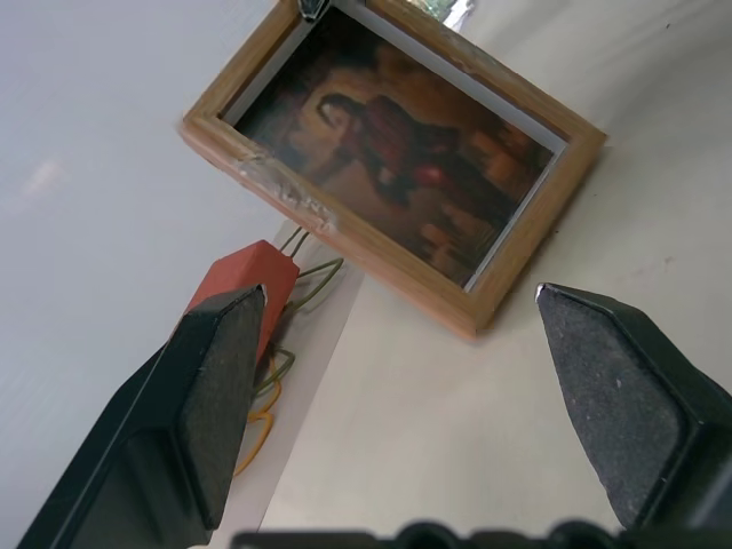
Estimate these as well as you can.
> Next: the spot at (299, 122) or the spot at (32, 389), which is closer to the camera?
spot at (299, 122)
> How much more distant from the viewpoint is the spot at (431, 141) than the spot at (574, 331)? (in millimetres) Digits only.
102
> Range to the spot at (603, 468)? (in millimetres) Digits only.
78
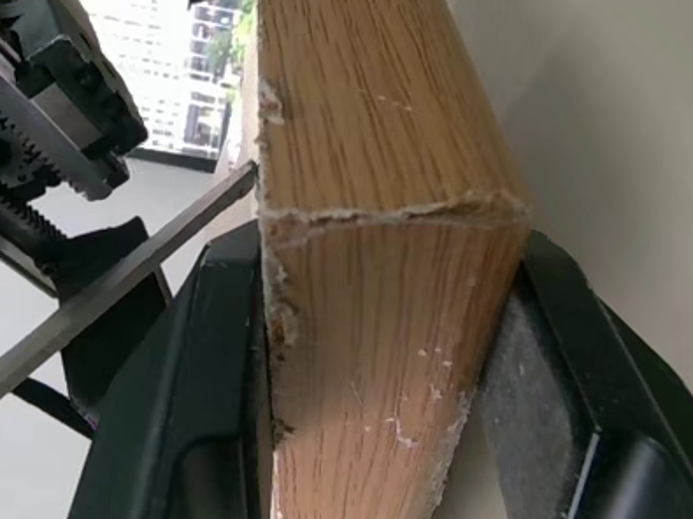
> Next: the spot at (674, 109) or the spot at (320, 177), which is closer to the camera?
spot at (320, 177)
> Range to the spot at (260, 90)? (in millimetres) Digits only.
83
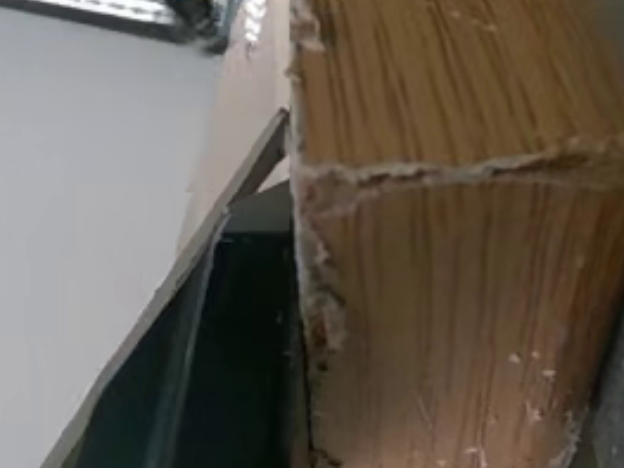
> Range to the spot at (307, 248)? (in millimetres) Digits only.
70
